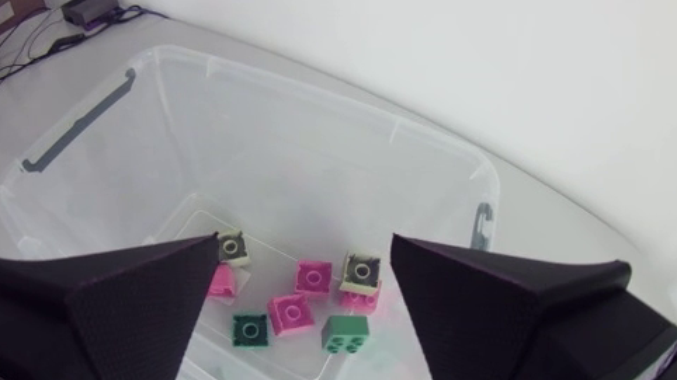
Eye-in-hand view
Prompt: Tell which is farther away: the bricks at (x=312, y=279) or the point at (x=499, y=115).
Response: Farther: the point at (x=499, y=115)

Prompt: Tell which is farther away: the point at (x=305, y=191) or the point at (x=264, y=60).
Response: Farther: the point at (x=264, y=60)

Prompt: Tell which is farther away: the point at (x=566, y=53) or the point at (x=530, y=147).
Response: Farther: the point at (x=530, y=147)

Prompt: Tell which is farther away: the point at (x=306, y=46) or the point at (x=513, y=276).
Response: Farther: the point at (x=306, y=46)

Prompt: What distance is there between the bricks at (x=312, y=279) and the point at (x=530, y=147), in centimetres?
Response: I'd say 36.5 cm.

Prompt: Distance between the point at (x=499, y=115) and the point at (x=305, y=191) please
[centimetres]
Response: About 31.5 cm.

Prompt: Let me check the distance from the point at (x=566, y=53) to the point at (x=306, y=46). [centimetres]
Response: approx 40.7 cm

